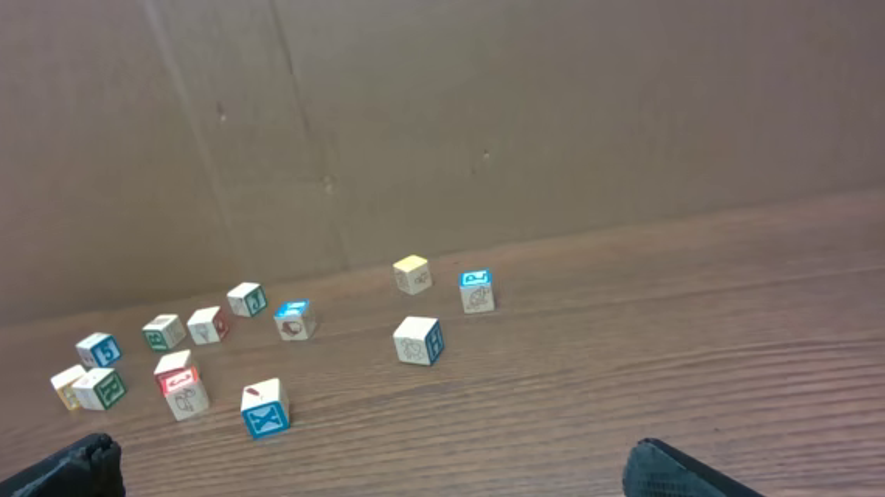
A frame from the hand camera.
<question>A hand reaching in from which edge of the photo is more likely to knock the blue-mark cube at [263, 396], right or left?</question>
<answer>left</answer>
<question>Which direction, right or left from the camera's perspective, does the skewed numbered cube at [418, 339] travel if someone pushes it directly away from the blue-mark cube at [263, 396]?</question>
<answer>right</answer>
